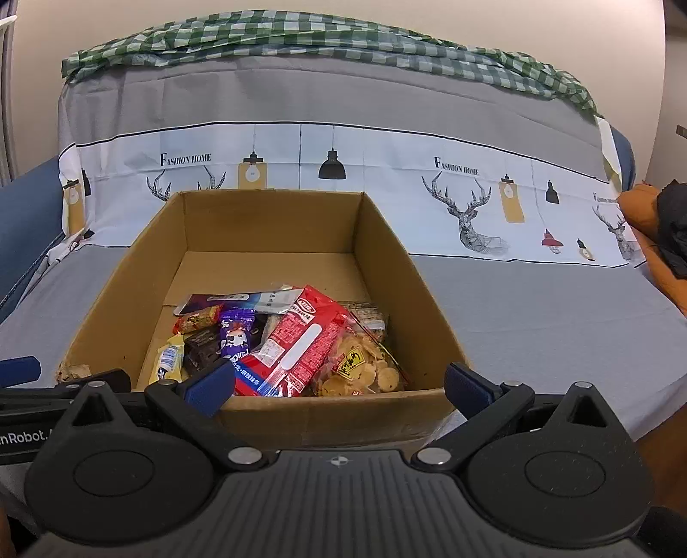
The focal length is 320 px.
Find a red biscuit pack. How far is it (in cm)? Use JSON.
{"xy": [278, 371], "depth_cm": 25.7}
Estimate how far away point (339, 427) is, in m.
0.169
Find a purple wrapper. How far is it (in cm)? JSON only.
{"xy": [235, 320], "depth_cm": 31.0}
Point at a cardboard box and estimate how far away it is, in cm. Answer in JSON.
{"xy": [211, 241], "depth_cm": 45.9}
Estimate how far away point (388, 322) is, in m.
0.346
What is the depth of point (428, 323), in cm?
26.1
